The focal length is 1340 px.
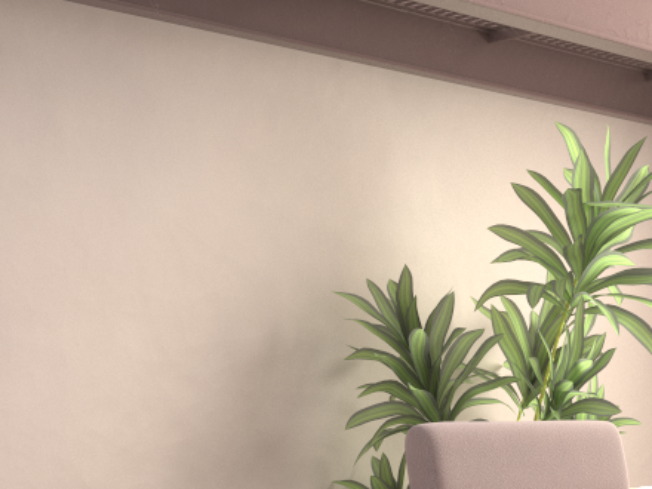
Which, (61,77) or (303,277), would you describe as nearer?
(61,77)

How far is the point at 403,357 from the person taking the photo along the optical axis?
4.15 meters

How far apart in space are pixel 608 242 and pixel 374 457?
993mm

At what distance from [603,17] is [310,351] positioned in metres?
1.30

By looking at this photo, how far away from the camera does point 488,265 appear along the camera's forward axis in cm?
482

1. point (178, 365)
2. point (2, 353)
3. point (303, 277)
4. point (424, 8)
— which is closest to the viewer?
point (2, 353)

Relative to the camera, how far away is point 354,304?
4405mm

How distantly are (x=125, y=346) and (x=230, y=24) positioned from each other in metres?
0.99

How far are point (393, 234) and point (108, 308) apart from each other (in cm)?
112

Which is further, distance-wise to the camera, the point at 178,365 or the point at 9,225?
the point at 178,365

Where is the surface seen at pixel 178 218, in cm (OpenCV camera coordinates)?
(-43, -7, 398)

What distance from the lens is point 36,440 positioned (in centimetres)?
363

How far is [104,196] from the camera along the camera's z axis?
3822mm

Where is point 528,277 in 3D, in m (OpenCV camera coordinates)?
(0.73, 0.13, 4.95)

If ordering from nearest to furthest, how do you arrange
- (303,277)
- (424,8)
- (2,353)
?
(2,353), (303,277), (424,8)

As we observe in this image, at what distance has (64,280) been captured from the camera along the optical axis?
147 inches

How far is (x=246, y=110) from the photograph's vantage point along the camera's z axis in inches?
164

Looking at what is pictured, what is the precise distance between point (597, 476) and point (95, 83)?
5.74 feet

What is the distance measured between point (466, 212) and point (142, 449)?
1.52 meters

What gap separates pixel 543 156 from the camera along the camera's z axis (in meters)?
5.02

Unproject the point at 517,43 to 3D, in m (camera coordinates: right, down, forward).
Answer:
(0.66, -0.67, 4.92)

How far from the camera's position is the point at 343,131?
4.40 m
